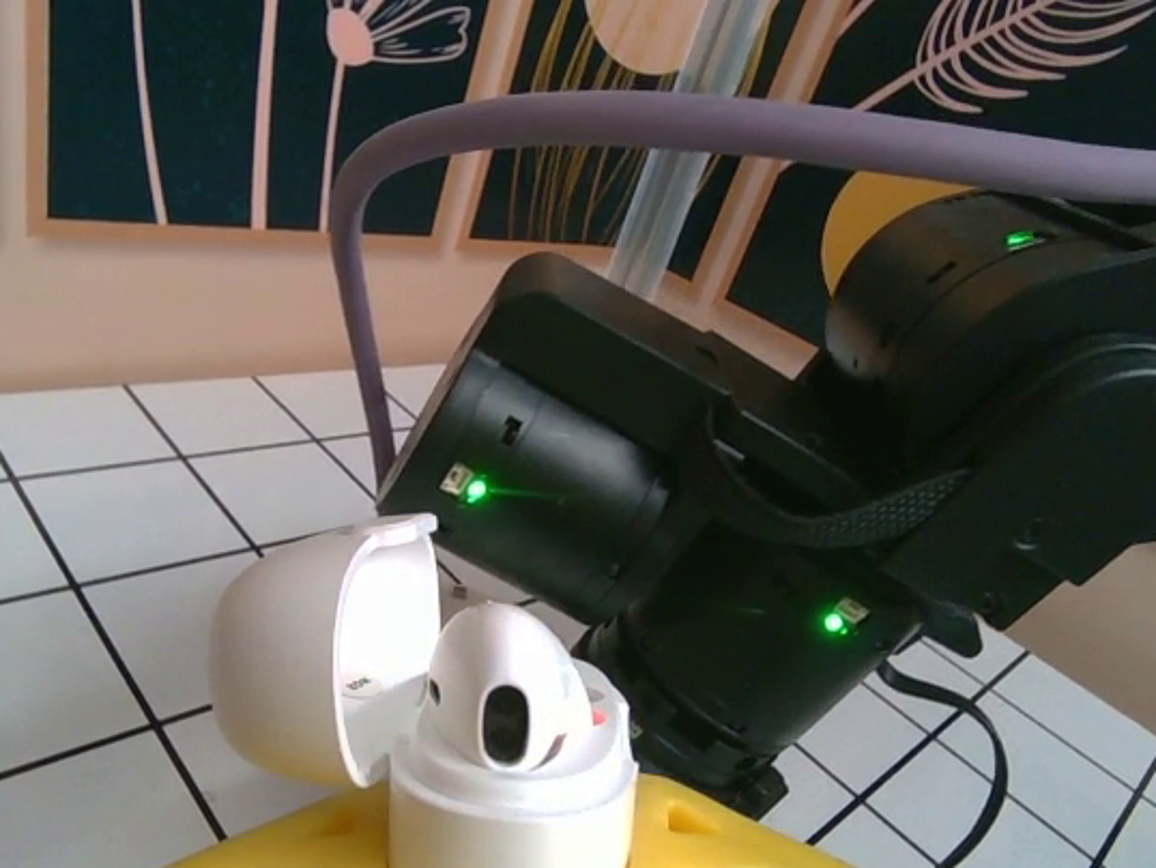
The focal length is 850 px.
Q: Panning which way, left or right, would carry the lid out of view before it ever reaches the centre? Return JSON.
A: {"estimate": "right"}
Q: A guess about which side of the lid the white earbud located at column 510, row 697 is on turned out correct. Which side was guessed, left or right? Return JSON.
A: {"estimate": "right"}
